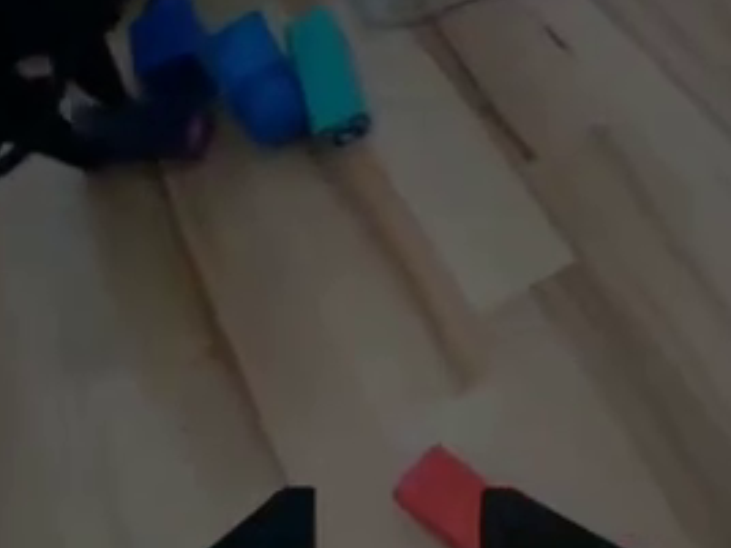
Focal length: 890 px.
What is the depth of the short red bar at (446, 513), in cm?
29.3
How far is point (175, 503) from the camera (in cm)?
35.0
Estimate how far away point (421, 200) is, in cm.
37.0
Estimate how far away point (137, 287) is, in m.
0.408
